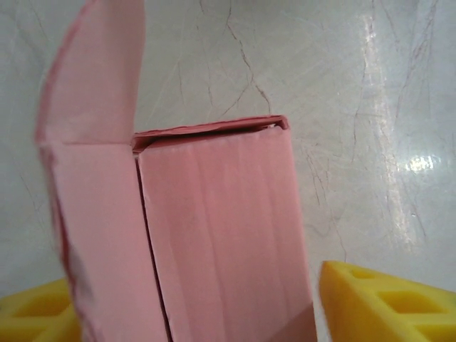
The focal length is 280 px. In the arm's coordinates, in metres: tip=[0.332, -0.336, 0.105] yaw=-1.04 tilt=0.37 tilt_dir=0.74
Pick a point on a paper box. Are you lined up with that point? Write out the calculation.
Paper box: pixel (178, 224)
Going straight down, the gripper lands at: (226, 277)
Offset right in the picture ~ -0.010 m
Offset up in the picture ~ 0.025 m
Picture right, in the arm's axes = (cos(yaw), sin(yaw)) = (cos(-1.04), sin(-1.04)) = (0.506, -0.862)
Picture up, in the arm's axes = (-sin(yaw), cos(yaw)) = (0.862, 0.506)
Move = offset right * picture right + offset up * picture up = -0.010 * (0.506, -0.862) + 0.025 * (0.862, 0.506) = (0.016, 0.021) m
Target = tip + move = (0.332, -0.336) + (0.016, 0.021) = (0.348, -0.315) m
Distance to move = sqrt(0.016**2 + 0.021**2) = 0.026 m
Lined up (within 0.02 m)? 0.026 >= 0.02, so no
